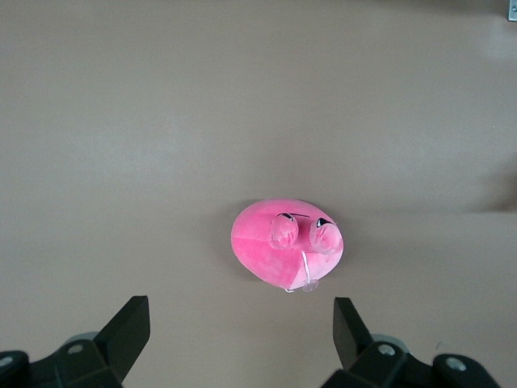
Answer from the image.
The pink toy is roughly 16.3 centimetres across.
